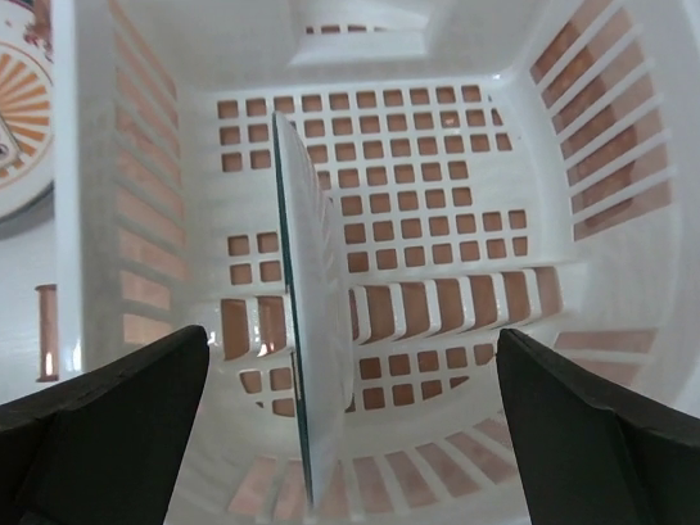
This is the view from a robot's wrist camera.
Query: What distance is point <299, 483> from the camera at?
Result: Roughly 11.3 in.
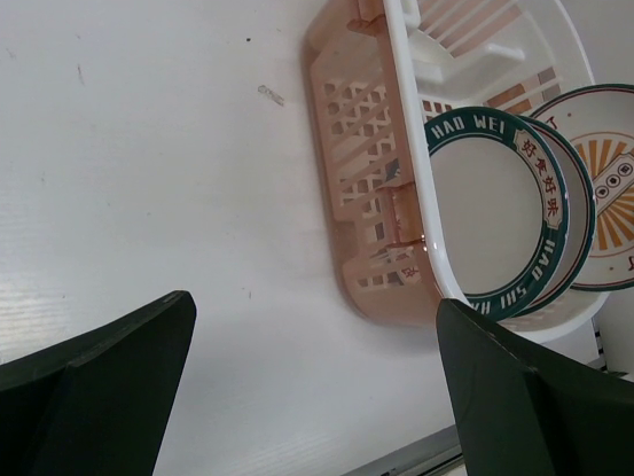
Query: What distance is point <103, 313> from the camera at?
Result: Roughly 13.4 in.
